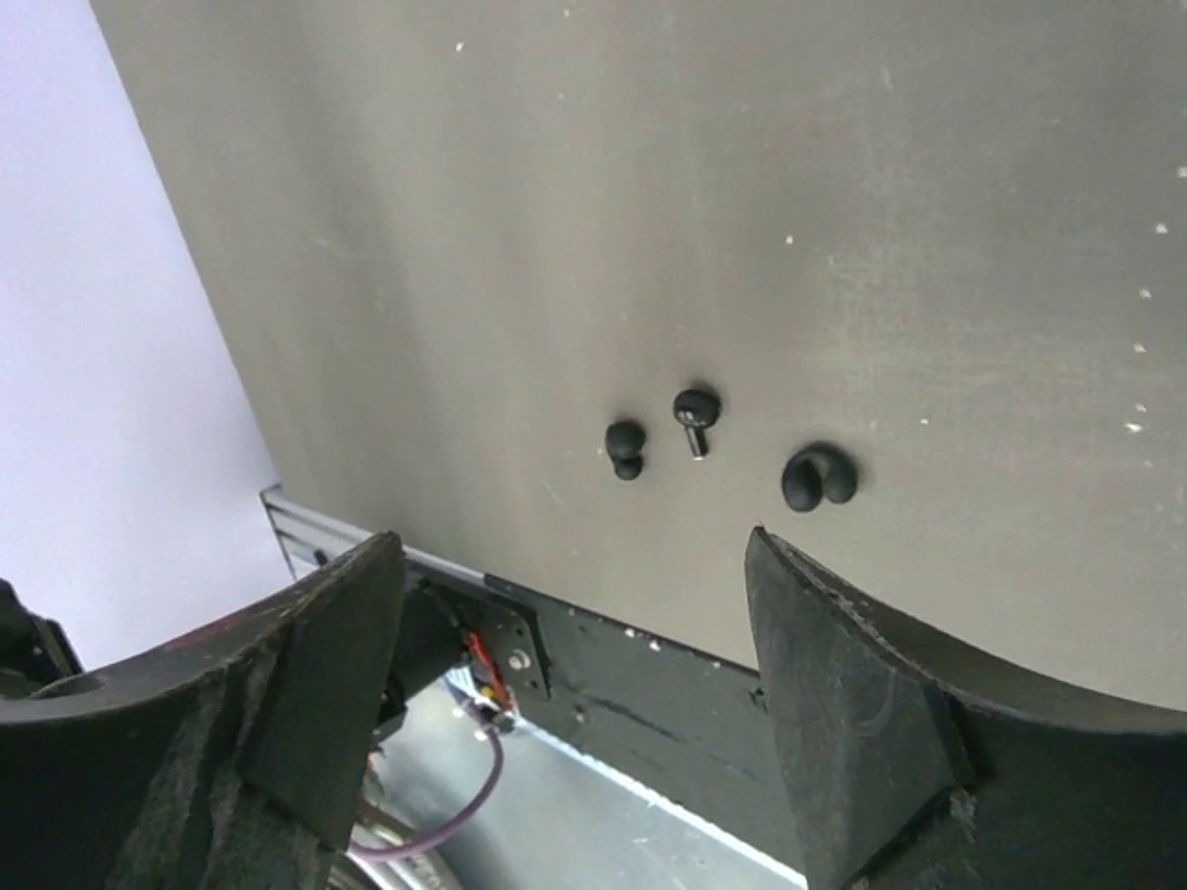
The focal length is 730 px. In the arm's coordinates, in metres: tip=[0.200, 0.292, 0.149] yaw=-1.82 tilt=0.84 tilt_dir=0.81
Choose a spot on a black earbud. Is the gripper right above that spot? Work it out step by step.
Black earbud: pixel (822, 471)
Going straight down, the gripper lands at: (870, 369)
Gap right in the image ≈ -0.009 m
Gap up in the image ≈ -0.042 m
Image right, in the arm's axes = (cos(yaw), sin(yaw)) = (cos(-1.82), sin(-1.82)) = (-0.247, -0.969)
Image up, in the arm's axes = (-sin(yaw), cos(yaw)) = (0.969, -0.247)
Move = gap right × image right + gap up × image up = -0.009 × (-0.247, -0.969) + (-0.042) × (0.969, -0.247) = (-0.038, 0.019) m
New position = tip + move = (0.200, 0.292) + (-0.038, 0.019) = (0.162, 0.311) m
Distance to move = √((-0.038)² + 0.019²) = 0.042 m
Lined up (within 0.02 m)? 0.042 ≥ 0.02, so no
